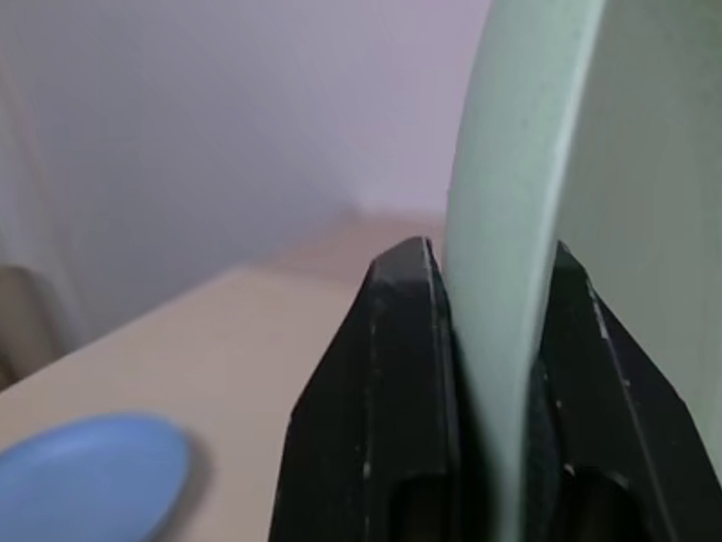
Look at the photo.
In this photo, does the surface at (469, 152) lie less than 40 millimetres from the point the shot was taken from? No
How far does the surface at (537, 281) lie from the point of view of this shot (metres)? 0.063
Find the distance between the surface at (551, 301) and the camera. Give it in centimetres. 7.0
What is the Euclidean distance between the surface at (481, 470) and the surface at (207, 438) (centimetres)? 49.9
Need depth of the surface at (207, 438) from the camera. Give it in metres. 0.538
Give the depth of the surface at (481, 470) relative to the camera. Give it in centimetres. 6.5
